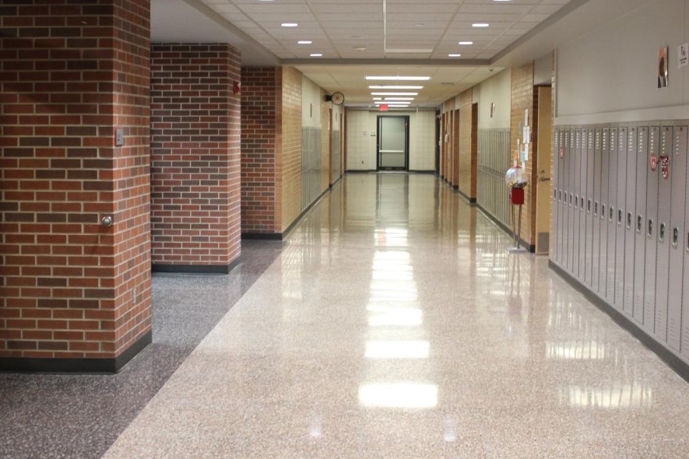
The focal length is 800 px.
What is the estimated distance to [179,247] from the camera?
9230mm

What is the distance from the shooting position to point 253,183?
39.1ft

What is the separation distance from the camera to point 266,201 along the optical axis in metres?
11.9

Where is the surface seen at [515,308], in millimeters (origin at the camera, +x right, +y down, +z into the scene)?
(1572, 724, 7342)

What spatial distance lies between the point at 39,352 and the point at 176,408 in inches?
52.8

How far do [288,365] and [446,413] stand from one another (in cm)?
134

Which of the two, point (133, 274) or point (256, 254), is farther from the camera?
point (256, 254)

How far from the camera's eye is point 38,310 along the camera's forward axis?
5.40 m

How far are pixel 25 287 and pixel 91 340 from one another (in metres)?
0.57

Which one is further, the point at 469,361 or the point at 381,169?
the point at 381,169

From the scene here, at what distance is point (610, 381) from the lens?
5.17 meters

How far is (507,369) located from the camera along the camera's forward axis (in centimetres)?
541

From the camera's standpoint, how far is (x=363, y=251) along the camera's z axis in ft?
35.5

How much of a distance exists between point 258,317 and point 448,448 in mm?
3198

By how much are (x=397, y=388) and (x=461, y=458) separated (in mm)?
1122

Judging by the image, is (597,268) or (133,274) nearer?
(133,274)

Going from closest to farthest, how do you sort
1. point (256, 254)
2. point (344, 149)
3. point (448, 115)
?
point (256, 254) → point (448, 115) → point (344, 149)

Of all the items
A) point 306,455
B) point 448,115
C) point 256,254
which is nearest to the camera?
point 306,455

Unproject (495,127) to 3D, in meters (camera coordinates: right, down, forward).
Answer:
(2.72, -1.85, 14.32)

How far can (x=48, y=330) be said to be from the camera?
540 centimetres

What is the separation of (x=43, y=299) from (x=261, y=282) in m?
3.41

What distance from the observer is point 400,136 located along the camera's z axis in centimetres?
3424

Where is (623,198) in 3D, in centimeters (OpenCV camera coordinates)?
(230, -25, 655)
